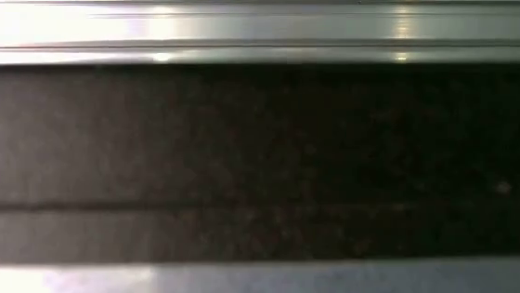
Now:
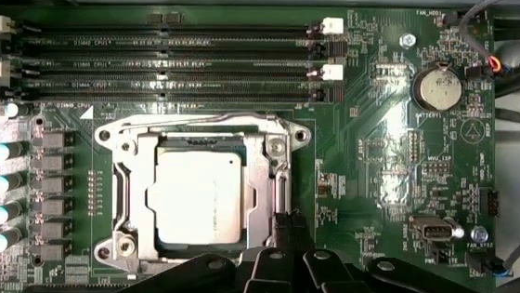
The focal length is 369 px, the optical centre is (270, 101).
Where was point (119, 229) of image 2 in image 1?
out of view
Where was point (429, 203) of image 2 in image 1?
out of view
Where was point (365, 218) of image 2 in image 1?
out of view
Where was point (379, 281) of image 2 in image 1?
on the gripper
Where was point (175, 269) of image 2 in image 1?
on the gripper
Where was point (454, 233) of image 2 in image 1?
out of view
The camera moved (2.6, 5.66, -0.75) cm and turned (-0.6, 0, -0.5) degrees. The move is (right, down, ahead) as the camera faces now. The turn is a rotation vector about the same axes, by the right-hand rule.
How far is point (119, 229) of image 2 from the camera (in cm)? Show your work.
Match in image 1: out of view, so can't triangulate
Depth by eye ≈ 17.2 cm
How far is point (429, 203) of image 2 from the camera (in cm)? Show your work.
Match in image 1: out of view, so can't triangulate
Depth by eye ≈ 17.8 cm
